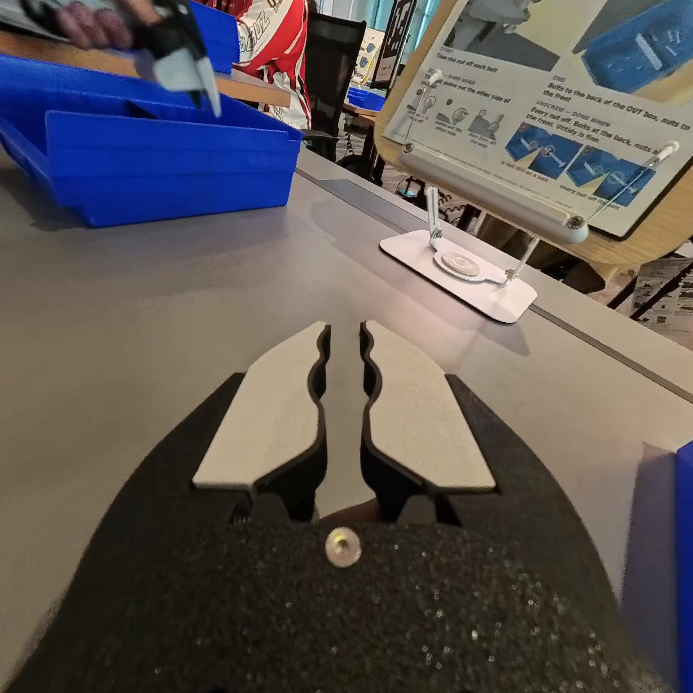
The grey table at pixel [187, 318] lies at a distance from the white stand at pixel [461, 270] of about 36.5 cm.
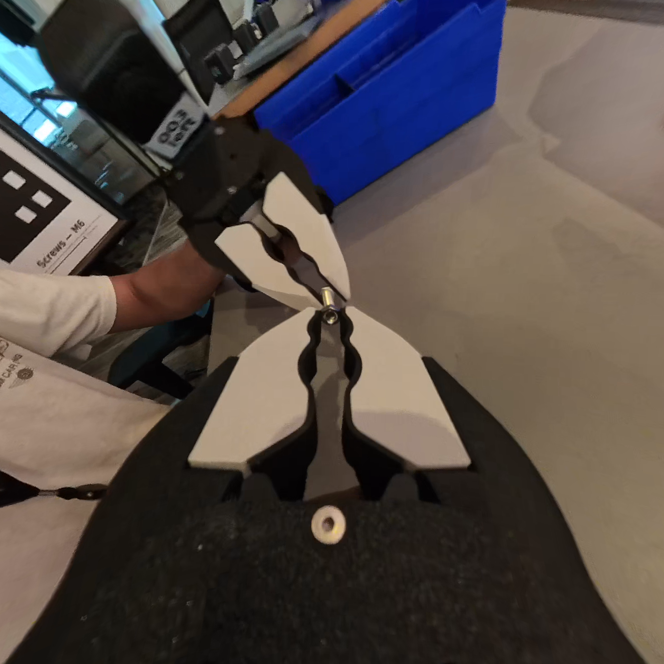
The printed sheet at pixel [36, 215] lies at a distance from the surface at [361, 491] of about 69.3 cm.
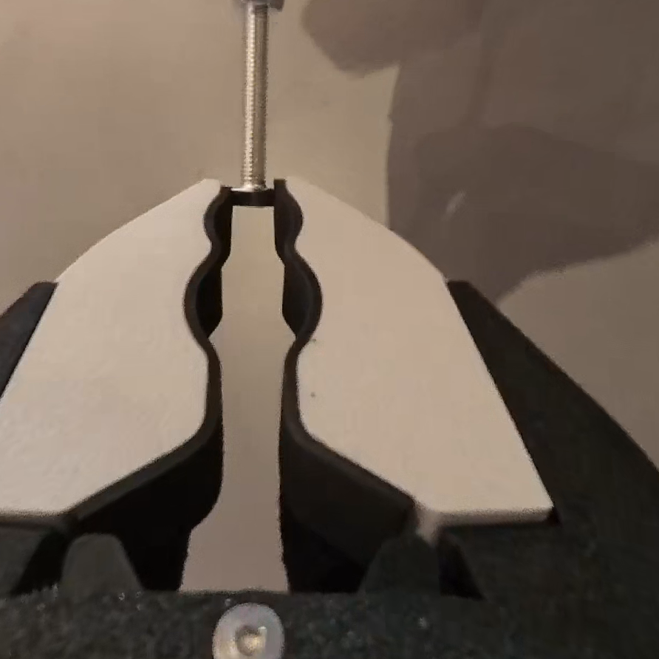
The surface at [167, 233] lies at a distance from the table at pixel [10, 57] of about 23.5 cm.
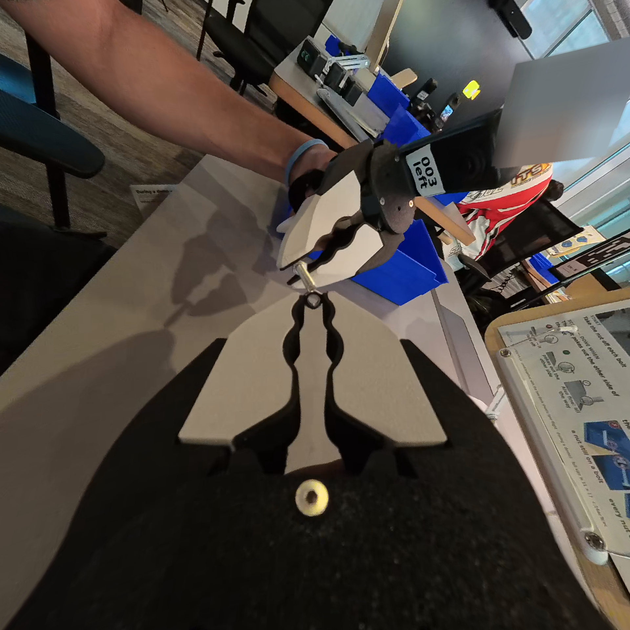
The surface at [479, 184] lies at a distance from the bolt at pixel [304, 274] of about 14.0 cm.
